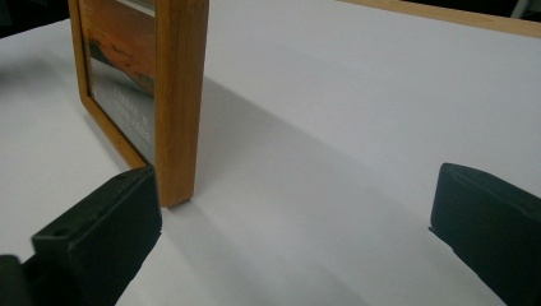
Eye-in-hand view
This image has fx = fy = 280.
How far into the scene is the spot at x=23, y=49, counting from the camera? 394 mm
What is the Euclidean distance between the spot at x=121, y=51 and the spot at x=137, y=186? 132 mm
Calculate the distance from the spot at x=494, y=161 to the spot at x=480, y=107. 56 mm
